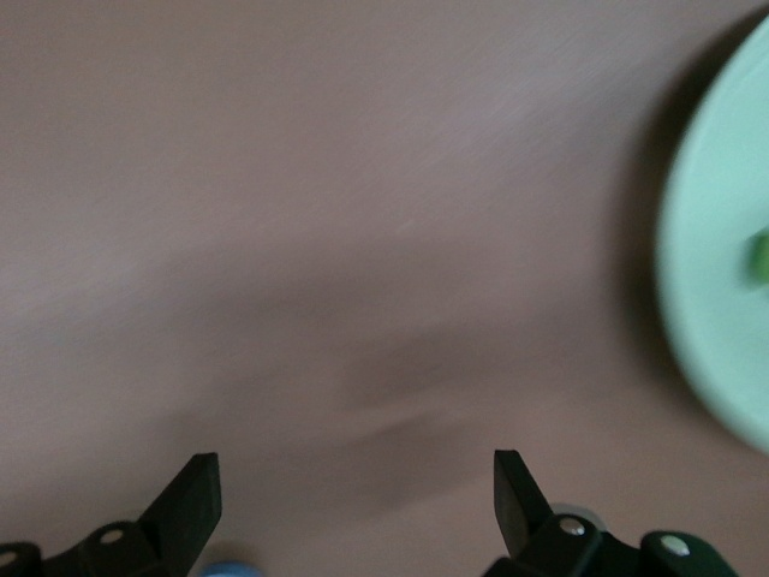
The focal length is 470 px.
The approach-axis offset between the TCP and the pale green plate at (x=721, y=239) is 0.031 m.
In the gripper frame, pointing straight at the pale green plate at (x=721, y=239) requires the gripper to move up.
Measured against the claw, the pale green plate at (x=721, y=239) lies right.
